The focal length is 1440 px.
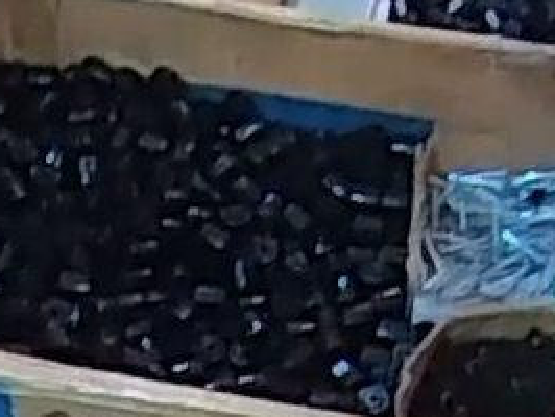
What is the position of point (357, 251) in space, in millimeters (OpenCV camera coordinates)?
(56, 30, 1015)

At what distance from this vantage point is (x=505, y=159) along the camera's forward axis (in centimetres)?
105.1

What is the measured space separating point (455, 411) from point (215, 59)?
1.006 ft

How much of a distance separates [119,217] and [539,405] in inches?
12.37

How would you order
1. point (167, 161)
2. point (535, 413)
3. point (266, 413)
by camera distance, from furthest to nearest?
point (167, 161) > point (535, 413) > point (266, 413)

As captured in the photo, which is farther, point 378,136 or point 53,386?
point 378,136

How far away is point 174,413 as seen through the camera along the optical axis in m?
0.78

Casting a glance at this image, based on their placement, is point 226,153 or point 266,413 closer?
point 266,413

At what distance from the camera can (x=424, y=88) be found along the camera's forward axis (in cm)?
102.1

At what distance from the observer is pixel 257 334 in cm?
99.6

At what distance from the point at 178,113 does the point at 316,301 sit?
176mm

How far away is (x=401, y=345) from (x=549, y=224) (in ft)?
0.49

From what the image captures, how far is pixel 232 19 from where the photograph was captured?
3.318 ft

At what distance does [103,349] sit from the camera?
0.97 m

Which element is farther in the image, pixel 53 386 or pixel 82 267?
pixel 82 267

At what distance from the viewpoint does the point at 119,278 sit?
1.00 meters

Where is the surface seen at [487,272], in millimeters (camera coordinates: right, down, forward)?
(147, 45, 1017)

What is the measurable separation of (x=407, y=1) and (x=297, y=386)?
0.35 metres

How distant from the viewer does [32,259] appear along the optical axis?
98.5 cm

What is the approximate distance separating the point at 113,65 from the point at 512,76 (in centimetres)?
29.8

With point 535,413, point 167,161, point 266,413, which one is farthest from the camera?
point 167,161

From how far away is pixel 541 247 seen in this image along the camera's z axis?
1.01m

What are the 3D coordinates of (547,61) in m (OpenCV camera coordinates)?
(0.184, -0.100, 0.983)
